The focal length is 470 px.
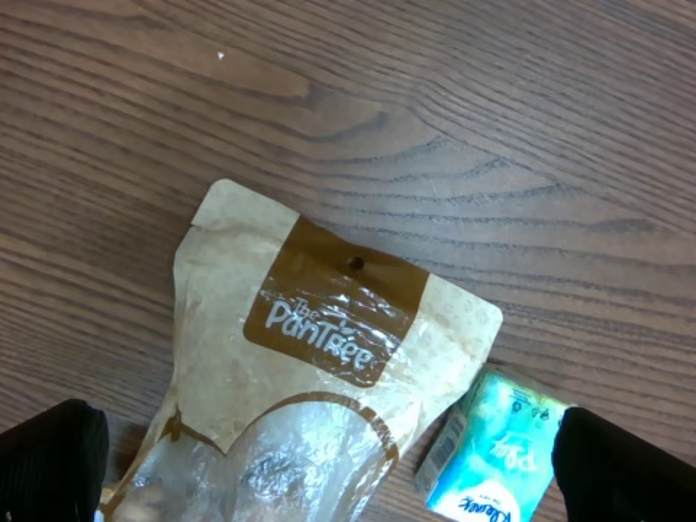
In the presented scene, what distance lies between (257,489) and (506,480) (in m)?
0.119

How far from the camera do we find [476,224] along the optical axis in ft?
0.784

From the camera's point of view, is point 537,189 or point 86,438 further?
point 537,189

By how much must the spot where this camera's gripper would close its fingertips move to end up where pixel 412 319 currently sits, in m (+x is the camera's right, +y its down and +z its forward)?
(0.035, -0.007, 0.126)

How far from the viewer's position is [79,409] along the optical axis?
3.45 inches

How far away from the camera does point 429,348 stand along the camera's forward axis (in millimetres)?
225

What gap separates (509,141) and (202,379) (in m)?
0.183

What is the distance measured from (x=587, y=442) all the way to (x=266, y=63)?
204mm

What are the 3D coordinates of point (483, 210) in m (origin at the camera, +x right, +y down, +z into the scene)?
(0.067, -0.025, 0.238)

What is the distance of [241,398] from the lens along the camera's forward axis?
8.21 inches

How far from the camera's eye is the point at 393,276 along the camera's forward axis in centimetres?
22.4

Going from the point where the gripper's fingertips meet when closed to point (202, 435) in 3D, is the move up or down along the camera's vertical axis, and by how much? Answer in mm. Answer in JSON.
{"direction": "down", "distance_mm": 42}

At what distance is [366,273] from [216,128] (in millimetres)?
100

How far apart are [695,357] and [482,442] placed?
0.425ft

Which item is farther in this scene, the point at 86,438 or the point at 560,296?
the point at 560,296

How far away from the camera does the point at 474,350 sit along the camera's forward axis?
231mm

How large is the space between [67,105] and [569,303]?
26.8cm

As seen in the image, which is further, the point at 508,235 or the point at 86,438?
the point at 508,235

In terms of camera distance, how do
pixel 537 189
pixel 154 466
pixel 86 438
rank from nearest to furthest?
pixel 86 438, pixel 154 466, pixel 537 189

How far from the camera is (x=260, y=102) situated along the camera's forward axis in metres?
0.225

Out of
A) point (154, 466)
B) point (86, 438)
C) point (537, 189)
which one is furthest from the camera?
point (537, 189)

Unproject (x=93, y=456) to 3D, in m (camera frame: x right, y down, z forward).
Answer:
(-0.053, 0.040, 0.094)

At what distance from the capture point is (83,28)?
0.215 metres

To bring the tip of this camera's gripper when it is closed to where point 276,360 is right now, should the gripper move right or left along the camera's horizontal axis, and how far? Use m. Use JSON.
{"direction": "left", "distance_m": 0.027}

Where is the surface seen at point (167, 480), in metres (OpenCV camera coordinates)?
(-0.083, 0.101, 0.211)

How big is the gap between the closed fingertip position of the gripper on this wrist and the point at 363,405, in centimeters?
13.7

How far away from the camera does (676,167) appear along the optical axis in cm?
24.2
